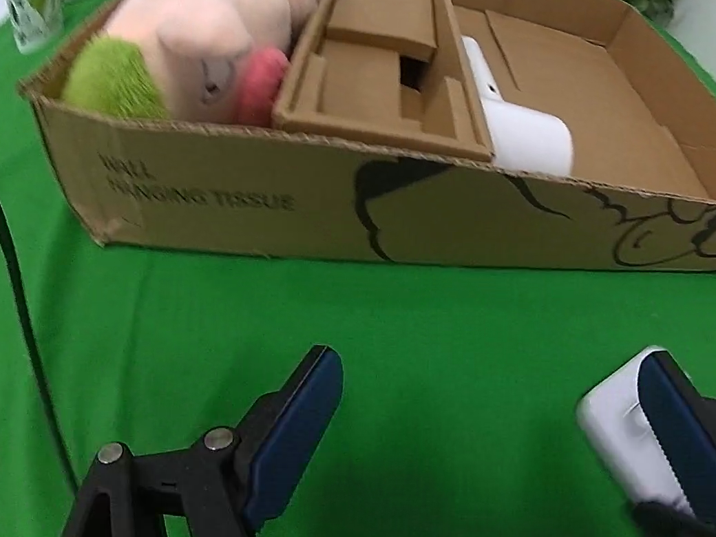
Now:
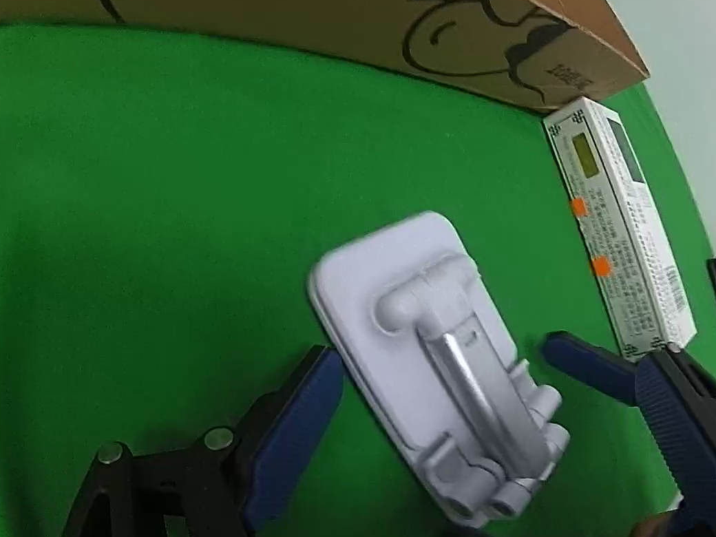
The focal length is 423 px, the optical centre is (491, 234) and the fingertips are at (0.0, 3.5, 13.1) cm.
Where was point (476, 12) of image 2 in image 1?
[666, 221]
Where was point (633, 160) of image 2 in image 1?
out of view
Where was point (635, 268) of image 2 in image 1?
out of view
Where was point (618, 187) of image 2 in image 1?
out of view
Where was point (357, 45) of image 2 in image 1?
[578, 260]
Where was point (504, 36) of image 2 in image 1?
[689, 229]
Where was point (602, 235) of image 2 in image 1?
out of view
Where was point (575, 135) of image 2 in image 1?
out of view
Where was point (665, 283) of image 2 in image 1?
out of view
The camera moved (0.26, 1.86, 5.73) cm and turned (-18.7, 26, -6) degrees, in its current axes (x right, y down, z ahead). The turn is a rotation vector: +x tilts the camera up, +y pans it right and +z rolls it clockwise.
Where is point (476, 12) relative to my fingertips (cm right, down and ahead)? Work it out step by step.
Match in image 1: (666, 221)
Lens distortion: too large to triangulate
Estimated depth ≈ 15.7 cm
Right of the camera ≈ -0.6 cm
Down from the camera ≈ -9.1 cm
From the fingertips = (right, down, depth) - fingertips = (-0.6, -9.1, 15.7) - (0.0, 3.5, 13.1) = (-0.6, -12.6, 2.6) cm
If I closed now, would that point be between the fingertips? no
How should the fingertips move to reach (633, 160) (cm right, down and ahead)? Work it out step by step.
Match in image 1: out of view, so can't triangulate
Estimated depth ≈ 29.8 cm
Right of the camera ≈ 10.5 cm
Down from the camera ≈ -5.5 cm
From the fingertips = (right, down, depth) - fingertips = (10.5, -5.5, 29.8) - (0.0, 3.5, 13.1) = (10.5, -9.0, 16.7) cm
If I closed now, would that point be between the fingertips? no
